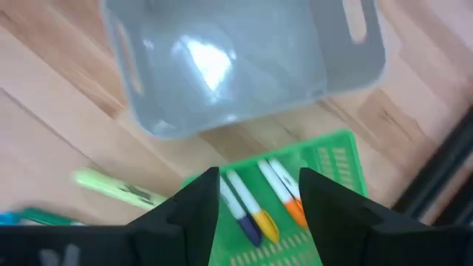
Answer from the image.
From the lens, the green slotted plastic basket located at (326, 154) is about 0.239 metres away.
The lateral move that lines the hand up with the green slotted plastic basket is 0.077 metres right.
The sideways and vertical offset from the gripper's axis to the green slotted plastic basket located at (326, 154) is 0.077 metres right and 0.047 metres down.
